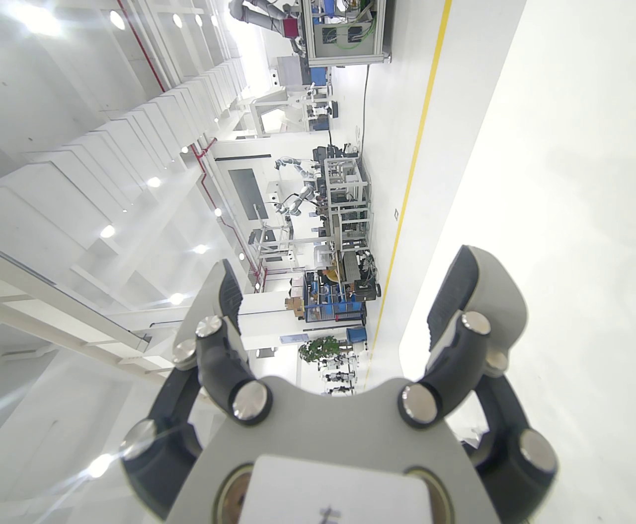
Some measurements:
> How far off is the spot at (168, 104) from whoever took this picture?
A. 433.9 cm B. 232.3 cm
A.
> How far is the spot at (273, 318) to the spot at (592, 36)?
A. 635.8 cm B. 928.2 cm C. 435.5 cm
A.
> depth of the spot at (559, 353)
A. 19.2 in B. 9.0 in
B.
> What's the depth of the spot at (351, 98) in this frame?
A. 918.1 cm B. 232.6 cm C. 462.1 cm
C.
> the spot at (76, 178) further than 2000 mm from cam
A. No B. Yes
B.
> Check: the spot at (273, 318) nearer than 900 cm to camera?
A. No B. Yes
B.
